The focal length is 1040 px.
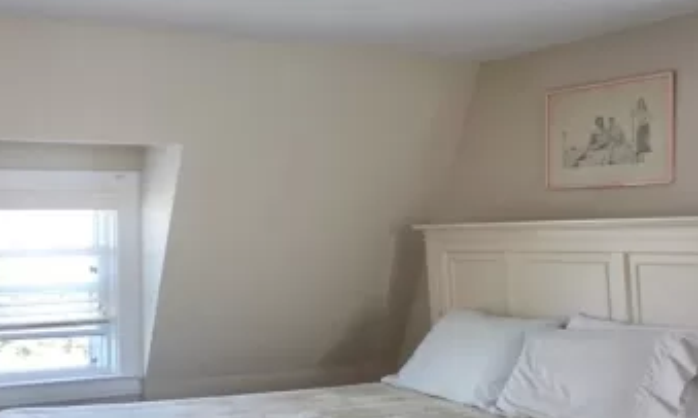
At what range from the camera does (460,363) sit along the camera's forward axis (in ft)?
14.1

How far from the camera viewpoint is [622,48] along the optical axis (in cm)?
437

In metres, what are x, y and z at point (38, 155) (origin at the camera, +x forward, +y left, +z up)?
(4.78, 1.45, 0.25)

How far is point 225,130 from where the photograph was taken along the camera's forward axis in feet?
15.0

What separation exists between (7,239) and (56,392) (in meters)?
0.77

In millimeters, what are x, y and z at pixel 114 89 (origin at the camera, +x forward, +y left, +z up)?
(4257, 968, 490)

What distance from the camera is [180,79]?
4343 mm

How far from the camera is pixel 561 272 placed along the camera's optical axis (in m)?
4.38

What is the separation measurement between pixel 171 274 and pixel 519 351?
168 cm

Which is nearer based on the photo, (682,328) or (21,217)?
(682,328)

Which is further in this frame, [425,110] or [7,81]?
[425,110]

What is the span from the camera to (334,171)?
195 inches

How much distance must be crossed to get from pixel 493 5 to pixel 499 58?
3.57ft

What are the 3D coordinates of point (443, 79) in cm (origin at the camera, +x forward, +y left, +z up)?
(497, -44, 61)

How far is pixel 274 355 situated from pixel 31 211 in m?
1.47

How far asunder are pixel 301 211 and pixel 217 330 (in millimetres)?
763

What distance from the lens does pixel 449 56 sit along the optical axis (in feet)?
16.0

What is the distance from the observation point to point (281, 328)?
5329 millimetres

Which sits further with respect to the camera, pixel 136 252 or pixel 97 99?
pixel 136 252

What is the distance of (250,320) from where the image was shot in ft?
17.1

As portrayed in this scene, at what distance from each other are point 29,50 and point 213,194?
1070 mm
